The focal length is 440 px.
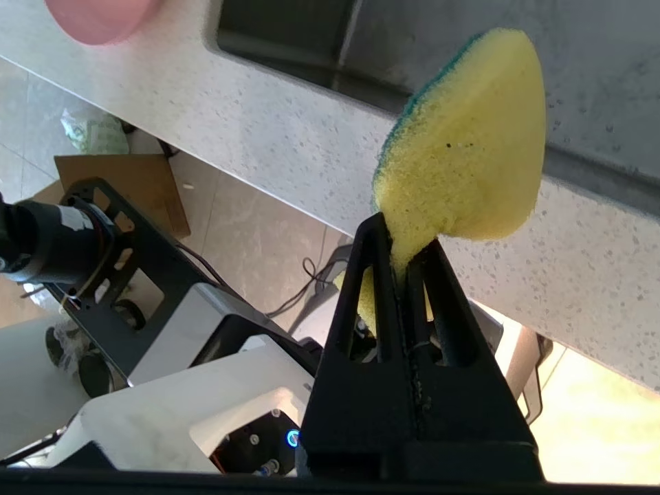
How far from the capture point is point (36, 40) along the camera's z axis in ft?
1.780

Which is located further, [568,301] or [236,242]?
[236,242]

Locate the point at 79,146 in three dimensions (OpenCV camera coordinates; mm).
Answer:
(-1026, -416, 1861)

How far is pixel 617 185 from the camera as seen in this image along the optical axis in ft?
1.349

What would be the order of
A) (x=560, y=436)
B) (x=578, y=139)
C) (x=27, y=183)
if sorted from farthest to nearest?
(x=27, y=183)
(x=560, y=436)
(x=578, y=139)

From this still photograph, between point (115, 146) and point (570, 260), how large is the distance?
1869 millimetres

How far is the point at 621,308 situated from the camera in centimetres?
27.1

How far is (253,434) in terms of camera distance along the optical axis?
18.25 inches

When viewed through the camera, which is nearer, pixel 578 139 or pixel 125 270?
pixel 578 139

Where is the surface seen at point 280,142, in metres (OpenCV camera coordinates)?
(-0.042, -0.090, 0.384)

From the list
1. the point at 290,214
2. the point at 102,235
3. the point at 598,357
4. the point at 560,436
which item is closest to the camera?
the point at 598,357

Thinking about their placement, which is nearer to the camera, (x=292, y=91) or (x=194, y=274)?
(x=292, y=91)

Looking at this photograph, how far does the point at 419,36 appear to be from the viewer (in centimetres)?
51.3

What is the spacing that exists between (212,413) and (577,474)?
1173 mm

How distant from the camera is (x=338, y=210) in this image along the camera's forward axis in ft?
1.200

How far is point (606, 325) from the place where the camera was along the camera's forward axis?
27.7cm

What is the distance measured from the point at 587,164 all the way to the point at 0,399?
202.9 cm

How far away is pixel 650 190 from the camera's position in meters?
0.406

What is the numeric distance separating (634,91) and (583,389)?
3.043 feet

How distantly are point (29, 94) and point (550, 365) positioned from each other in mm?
2433

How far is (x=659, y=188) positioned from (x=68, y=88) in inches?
25.36

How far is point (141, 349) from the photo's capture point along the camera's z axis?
50.0cm

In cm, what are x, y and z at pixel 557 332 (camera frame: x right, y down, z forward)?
(15.5, 5.8, 29.3)
